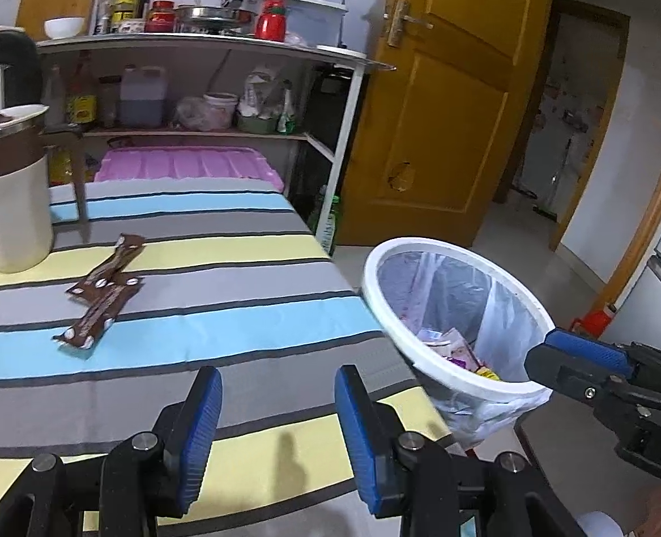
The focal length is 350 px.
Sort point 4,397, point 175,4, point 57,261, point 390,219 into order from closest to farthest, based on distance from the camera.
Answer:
point 4,397
point 57,261
point 175,4
point 390,219

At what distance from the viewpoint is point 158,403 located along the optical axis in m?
0.175

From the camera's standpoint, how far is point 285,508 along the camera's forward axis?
0.147m

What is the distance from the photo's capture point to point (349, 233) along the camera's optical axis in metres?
1.387

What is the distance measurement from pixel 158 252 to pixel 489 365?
1.342 ft

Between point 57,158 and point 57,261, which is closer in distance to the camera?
point 57,261

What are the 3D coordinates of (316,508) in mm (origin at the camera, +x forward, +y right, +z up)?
(151, -3, -125)

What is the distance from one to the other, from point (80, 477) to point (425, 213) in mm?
1524

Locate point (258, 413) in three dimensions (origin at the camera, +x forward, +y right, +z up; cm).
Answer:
(19.1, -4.1, -8.6)

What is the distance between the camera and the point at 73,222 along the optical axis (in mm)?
293

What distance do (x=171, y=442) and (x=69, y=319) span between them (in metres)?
0.198

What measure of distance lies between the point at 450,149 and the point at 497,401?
127.9 cm

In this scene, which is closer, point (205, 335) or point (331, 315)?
point (205, 335)

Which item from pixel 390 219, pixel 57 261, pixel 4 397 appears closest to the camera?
pixel 4 397

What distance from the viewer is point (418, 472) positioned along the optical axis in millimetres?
67

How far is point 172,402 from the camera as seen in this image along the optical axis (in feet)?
0.587

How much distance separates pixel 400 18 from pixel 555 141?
2.830 m

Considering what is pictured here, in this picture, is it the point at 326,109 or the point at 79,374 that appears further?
the point at 326,109

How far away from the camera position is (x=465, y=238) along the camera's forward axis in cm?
167.8

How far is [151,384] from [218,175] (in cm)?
83.6

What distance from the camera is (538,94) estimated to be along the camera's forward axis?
7.742ft

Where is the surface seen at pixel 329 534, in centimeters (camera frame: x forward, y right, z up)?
(14.0, 0.5, -13.4)

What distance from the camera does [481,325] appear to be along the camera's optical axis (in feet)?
1.425
